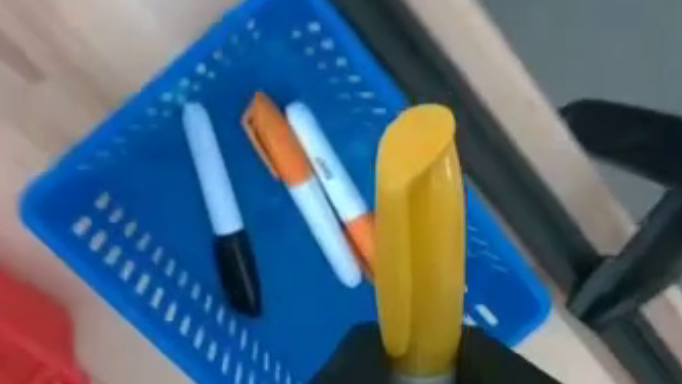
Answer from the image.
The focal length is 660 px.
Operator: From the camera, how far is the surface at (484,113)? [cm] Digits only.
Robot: 26.0
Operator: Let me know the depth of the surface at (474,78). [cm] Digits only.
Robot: 26.8
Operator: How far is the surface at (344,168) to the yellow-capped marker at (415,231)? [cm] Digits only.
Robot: 17.8
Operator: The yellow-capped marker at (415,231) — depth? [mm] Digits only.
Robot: 88
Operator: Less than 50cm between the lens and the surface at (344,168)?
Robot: yes
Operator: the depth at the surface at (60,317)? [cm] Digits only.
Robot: 25.8
